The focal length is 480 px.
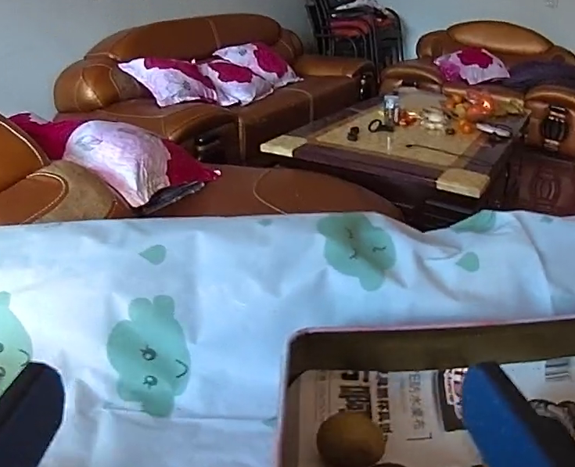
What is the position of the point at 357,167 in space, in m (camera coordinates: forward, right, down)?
(1.486, 0.220, -0.208)

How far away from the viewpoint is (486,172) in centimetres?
141.6

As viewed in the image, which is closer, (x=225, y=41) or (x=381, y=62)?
(x=225, y=41)

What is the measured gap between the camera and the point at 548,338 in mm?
217

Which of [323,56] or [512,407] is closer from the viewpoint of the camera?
[512,407]

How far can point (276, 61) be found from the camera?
3037 millimetres

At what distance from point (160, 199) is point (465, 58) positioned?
9.219 ft

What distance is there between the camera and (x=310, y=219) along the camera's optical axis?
0.895ft

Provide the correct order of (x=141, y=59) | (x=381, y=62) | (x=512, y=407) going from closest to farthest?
(x=512, y=407), (x=141, y=59), (x=381, y=62)

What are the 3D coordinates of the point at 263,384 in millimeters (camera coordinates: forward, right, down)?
(233, -12, 76)

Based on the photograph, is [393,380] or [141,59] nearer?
[393,380]

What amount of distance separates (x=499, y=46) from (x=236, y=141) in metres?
2.439

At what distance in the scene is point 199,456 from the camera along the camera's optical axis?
0.201m

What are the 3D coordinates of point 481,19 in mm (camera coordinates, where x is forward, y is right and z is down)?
(3632, 1711, -1844)

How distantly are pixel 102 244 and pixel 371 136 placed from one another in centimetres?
157.8

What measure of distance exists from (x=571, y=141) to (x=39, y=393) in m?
3.397

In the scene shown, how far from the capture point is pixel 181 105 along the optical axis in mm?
2126

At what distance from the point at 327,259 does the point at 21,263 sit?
17.4 centimetres

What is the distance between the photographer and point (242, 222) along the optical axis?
26.8 cm

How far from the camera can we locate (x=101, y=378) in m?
0.234

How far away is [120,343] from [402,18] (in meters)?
4.379

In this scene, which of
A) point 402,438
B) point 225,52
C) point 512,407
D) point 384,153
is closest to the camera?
point 512,407

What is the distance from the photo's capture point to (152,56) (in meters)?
2.479
